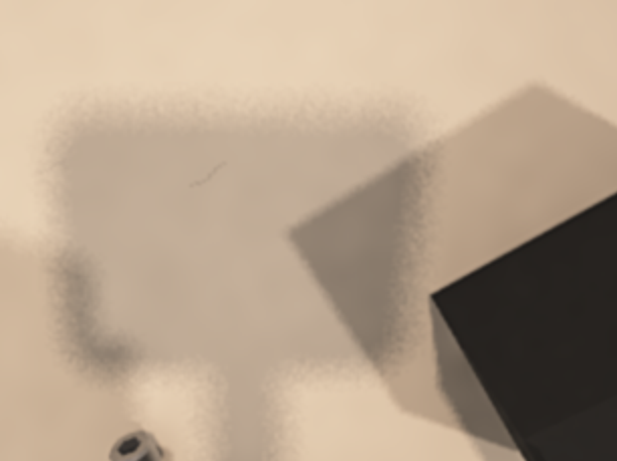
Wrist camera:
**Question:** Compared with the point at 39,151, is the point at 218,437 closer to the camera?
**Answer:** No

**Question:** Find the distance between the point at 587,87 and the point at 218,437. Answer in centimetres.
**Answer:** ~9.1 cm

**Question:** Say how far the point at 41,234 is from the point at 117,292. Answer in centimetres.
**Answer:** ~1.7 cm

**Question:** depth of the point at 41,234
Answer in centimetres.
**Answer:** ~13.8 cm

**Question:** How far away does the point at 117,292 sit from the point where this was shot (centimetres)?
**Answer:** ~14.5 cm

**Question:** Looking at this photo, what's the depth of the point at 587,87 (centimetres)?
**Answer:** ~14.5 cm

